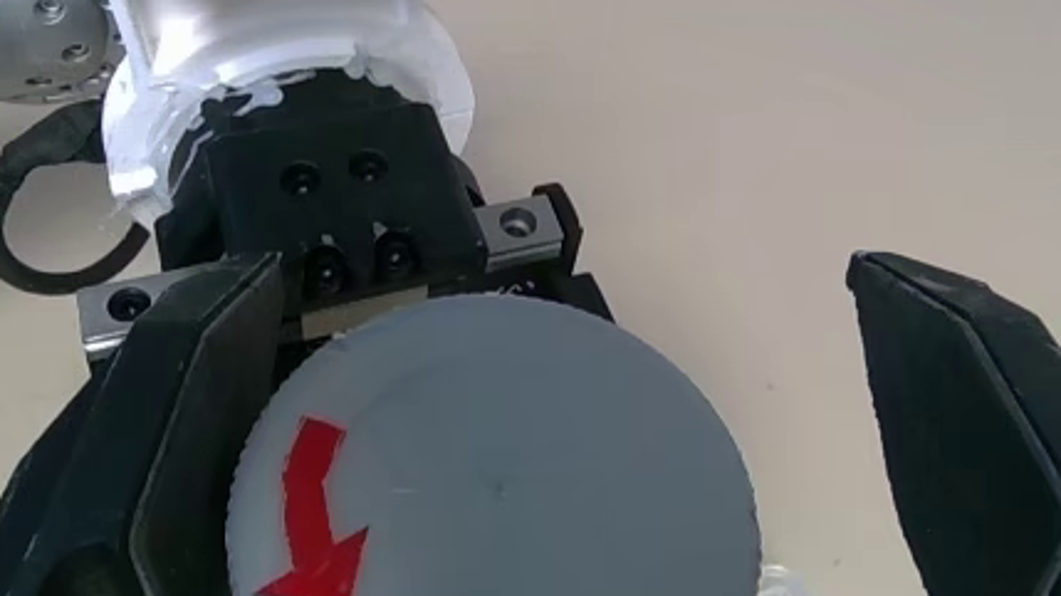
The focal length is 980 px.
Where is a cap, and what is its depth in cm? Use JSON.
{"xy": [495, 505], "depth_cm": 9.3}
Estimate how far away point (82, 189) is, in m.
0.425
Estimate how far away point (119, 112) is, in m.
0.175
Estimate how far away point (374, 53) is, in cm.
18.2
